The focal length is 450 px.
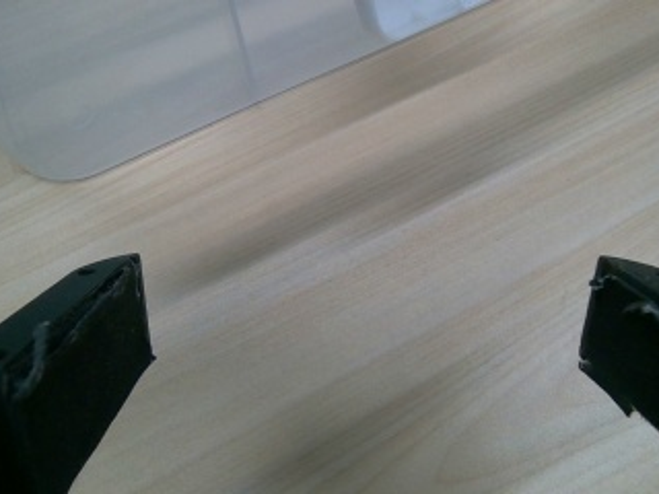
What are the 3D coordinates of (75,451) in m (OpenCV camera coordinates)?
(-0.040, 0.032, 0.069)

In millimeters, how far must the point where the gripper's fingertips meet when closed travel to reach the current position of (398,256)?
42

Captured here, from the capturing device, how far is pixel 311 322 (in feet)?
0.476

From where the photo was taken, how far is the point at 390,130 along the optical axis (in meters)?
0.169

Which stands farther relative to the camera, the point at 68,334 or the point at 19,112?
the point at 19,112

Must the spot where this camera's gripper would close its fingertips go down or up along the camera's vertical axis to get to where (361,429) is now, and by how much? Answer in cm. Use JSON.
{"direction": "down", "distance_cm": 4.7}

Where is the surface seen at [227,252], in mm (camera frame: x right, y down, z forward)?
(-35, 2, 154)

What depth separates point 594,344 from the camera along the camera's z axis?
0.086m

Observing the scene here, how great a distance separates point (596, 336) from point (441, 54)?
0.443 ft

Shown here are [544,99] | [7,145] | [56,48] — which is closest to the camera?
[56,48]

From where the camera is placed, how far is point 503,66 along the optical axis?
178 mm

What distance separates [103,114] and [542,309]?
0.520ft

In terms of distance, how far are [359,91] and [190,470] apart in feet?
0.475

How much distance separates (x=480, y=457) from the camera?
0.130m

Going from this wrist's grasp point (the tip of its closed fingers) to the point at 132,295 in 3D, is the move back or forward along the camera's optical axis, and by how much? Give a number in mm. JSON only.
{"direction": "back", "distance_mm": 28}

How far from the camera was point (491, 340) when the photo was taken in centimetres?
14.2

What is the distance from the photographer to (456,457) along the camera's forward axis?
0.428 feet

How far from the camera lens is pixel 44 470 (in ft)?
0.203

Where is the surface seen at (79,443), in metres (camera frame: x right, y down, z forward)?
(-0.040, 0.031, 0.070)

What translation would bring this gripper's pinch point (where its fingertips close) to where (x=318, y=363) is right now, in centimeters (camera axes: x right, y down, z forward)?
(-1.2, 2.9, 2.7)

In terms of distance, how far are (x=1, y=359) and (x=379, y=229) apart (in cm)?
11.7

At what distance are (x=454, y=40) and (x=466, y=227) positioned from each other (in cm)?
8.3

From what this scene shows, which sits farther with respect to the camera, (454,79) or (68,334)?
(454,79)

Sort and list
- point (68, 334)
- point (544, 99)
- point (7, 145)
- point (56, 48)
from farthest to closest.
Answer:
point (544, 99) → point (7, 145) → point (56, 48) → point (68, 334)

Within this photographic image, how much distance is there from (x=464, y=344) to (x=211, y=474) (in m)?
0.086

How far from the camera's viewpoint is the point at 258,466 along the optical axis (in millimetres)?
131

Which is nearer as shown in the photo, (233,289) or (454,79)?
(233,289)
